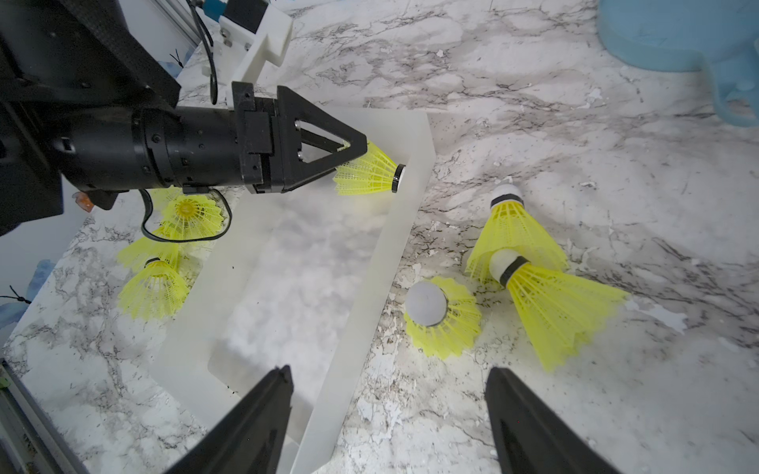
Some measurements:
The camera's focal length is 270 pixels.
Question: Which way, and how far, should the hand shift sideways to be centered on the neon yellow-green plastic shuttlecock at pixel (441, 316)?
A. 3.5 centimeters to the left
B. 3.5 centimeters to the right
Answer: B.

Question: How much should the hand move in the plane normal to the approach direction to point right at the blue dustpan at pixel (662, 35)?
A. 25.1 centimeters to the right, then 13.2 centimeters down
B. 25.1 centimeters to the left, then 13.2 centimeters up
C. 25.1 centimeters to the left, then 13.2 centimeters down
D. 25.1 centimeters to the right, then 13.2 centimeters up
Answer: D.

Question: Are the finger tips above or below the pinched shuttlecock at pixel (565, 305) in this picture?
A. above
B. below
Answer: B.

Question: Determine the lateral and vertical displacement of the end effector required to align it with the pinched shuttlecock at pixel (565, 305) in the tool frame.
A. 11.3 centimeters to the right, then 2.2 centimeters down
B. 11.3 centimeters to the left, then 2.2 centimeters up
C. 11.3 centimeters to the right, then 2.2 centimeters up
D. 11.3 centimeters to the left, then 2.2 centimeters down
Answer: A.

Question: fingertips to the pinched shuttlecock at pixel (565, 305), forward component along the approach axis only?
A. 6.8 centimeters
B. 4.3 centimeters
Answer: A.

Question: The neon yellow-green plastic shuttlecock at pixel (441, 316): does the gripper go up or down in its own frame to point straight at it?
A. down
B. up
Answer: A.

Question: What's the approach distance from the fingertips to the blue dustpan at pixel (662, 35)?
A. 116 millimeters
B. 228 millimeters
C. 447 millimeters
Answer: B.

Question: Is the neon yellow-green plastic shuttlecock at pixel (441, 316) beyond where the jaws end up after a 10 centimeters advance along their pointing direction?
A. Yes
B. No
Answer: B.

